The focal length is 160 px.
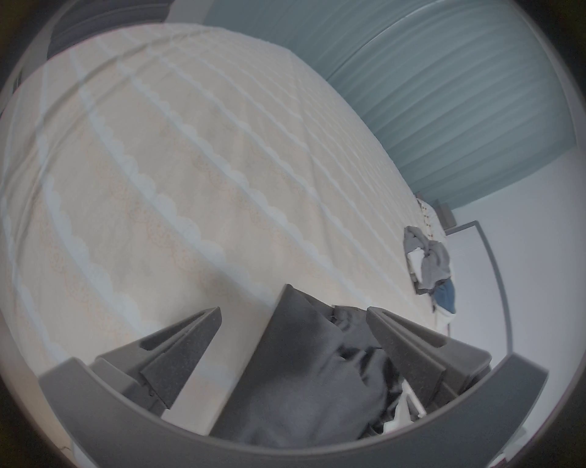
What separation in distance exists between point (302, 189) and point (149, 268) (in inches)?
7.72

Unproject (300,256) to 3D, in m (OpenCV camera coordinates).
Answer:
(0.010, 0.025, 0.178)

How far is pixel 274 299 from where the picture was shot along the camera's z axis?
5.61 inches

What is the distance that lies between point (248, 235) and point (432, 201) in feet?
6.33

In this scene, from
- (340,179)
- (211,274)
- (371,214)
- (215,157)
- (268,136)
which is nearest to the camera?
(211,274)

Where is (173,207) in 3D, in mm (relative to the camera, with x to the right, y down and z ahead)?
(-101, -23, 114)

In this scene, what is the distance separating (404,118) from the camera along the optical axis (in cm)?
91.5

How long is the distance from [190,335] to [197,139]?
185 mm

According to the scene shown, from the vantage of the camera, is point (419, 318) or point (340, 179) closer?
point (340, 179)

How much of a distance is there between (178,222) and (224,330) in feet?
0.31

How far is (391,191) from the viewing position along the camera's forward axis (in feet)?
1.81

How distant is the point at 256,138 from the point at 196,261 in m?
0.18

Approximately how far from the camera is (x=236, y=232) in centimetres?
14.2

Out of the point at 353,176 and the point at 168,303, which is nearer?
the point at 168,303

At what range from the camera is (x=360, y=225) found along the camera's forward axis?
289 mm

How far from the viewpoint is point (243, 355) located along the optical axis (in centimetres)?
10.8

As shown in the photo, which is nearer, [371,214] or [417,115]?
[371,214]

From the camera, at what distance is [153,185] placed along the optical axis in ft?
0.35

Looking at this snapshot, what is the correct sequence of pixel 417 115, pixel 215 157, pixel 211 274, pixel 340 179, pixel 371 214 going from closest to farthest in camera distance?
pixel 211 274 < pixel 215 157 < pixel 340 179 < pixel 371 214 < pixel 417 115

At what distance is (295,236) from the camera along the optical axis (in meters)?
0.18

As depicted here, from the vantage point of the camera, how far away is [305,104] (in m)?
0.35

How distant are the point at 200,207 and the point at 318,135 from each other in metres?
0.30

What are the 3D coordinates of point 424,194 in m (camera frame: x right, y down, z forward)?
(1.348, -0.408, 1.291)
